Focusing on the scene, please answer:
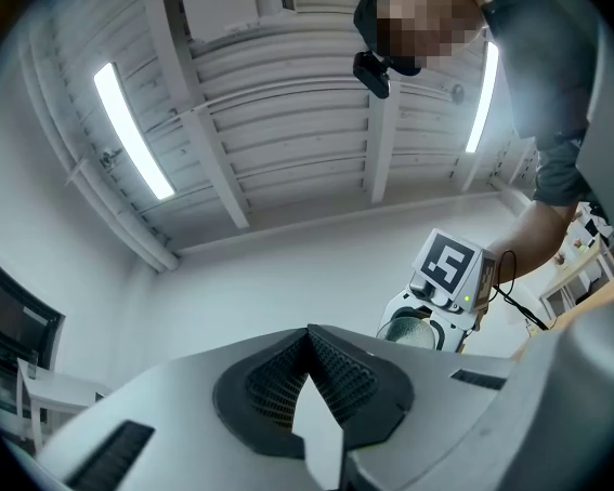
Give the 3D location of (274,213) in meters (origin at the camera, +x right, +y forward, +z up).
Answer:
(-0.386, 1.893, 0.378)

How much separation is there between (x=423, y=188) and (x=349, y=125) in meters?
1.364

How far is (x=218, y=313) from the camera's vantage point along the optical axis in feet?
4.553

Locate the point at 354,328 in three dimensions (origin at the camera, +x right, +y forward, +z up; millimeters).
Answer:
(365, 1161, -644)

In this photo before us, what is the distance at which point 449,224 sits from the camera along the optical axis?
1582mm

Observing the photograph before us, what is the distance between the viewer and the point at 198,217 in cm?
179.1

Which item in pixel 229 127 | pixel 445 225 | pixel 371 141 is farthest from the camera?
pixel 445 225

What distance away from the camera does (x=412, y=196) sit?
1.804 m

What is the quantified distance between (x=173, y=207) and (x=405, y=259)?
2.600 m

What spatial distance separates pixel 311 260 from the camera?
160.5 cm

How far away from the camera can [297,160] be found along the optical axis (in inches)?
59.54

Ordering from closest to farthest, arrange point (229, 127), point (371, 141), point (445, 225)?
point (229, 127)
point (371, 141)
point (445, 225)

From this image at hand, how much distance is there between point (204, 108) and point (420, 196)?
2.483m

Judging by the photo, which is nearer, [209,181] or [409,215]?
[209,181]

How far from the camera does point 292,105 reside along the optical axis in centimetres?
112.3

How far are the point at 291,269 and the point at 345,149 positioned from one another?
133.2 centimetres

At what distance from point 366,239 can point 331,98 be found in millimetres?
1389

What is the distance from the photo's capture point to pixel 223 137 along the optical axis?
3.981 ft

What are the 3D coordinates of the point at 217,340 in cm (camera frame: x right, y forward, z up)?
(-78.5, 122.2, -83.1)

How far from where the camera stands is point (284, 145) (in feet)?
4.522

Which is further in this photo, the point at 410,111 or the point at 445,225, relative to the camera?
the point at 445,225

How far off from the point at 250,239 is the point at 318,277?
0.934m

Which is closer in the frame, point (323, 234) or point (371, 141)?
point (371, 141)
